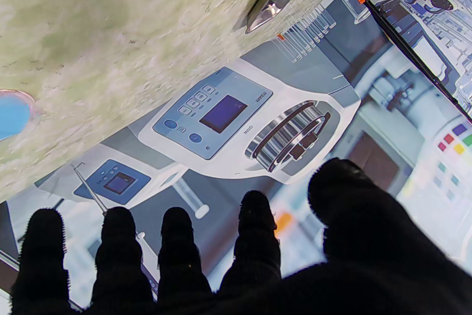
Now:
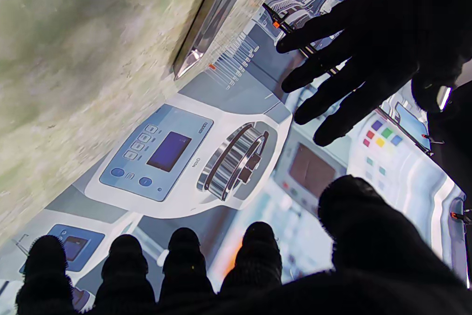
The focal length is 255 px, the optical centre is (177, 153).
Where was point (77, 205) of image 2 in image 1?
[130, 146]
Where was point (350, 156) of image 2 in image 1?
[420, 156]
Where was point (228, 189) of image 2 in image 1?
[277, 162]
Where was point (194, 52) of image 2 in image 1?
[271, 6]
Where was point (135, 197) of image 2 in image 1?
[183, 150]
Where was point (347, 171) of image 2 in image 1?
[412, 171]
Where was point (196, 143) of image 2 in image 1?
[251, 110]
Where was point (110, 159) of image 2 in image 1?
[165, 111]
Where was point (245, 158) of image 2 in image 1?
[300, 135]
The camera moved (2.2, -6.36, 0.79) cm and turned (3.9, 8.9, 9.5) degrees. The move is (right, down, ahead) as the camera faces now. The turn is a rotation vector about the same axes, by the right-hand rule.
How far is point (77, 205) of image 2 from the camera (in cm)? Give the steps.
In image 1: (130, 146)
Lens distortion: small
Corrected for the turn = (130, 146) rotated by (-3.9, -8.9, -9.5) degrees = (88, 175)
Shift in y = 175 − 205 = -30 px
Pixels from centre = 175 − 153 = 22 px
Depth = (focal length × move down − pixels from centre × move ahead) ÷ shift = (255 × (-6.36) − 22 × 0.79) ÷ (-30) = (-1621.8 − 17.38) ÷ (-30) = -1639.18 ÷ (-30) = 54.6 cm
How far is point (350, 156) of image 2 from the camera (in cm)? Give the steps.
In image 1: (420, 156)
Lens distortion: small
Corrected for the turn = (420, 156) rotated by (-3.9, -8.9, -9.5) degrees = (352, 140)
Shift in y = 140 − 156 = -16 px
Pixels from centre = 140 − 153 = -13 px
Depth = (focal length × move down − pixels from centre × move ahead) ÷ shift = (255 × (-6.36) − (-13) × 0.79) ÷ (-16) = (-1621.8 − (-10.27)) ÷ (-16) = -1611.53 ÷ (-16) = 100.7 cm
